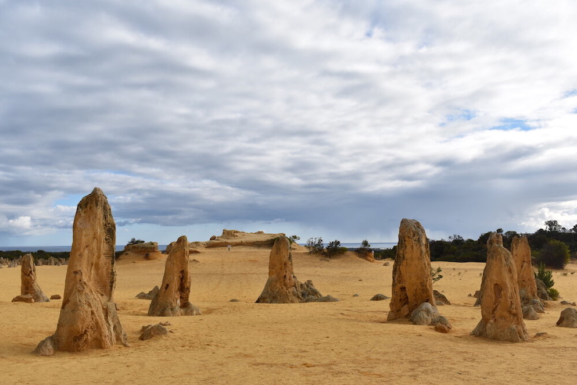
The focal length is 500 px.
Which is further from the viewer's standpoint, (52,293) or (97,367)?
(52,293)

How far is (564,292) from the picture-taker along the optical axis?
2367 centimetres

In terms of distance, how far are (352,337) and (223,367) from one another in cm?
386

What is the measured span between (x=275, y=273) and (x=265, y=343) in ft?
30.8

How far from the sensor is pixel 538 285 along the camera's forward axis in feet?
63.9

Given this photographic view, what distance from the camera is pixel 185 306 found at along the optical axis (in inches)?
628

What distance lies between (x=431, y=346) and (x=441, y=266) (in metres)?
27.9

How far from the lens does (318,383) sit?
7297 mm

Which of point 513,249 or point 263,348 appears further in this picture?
point 513,249

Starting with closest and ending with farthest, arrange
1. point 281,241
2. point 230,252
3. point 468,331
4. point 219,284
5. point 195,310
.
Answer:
point 468,331, point 195,310, point 281,241, point 219,284, point 230,252

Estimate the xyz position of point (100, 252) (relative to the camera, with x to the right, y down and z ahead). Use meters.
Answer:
(-3.89, 1.23, 10.37)

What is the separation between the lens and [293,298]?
19760mm

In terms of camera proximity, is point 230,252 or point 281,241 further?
point 230,252

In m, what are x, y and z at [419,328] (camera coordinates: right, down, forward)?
(3.24, 3.38, 12.43)

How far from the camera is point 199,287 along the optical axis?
2782cm

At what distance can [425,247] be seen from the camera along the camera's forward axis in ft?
47.6

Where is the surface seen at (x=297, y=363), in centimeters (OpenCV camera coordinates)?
(16, 295, 866)

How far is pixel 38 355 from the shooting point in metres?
9.28

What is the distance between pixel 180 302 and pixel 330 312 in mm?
4745

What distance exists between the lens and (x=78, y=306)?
9710 mm

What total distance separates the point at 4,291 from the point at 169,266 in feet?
38.3

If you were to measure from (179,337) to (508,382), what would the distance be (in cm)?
685

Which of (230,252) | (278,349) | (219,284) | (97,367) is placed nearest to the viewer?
(97,367)
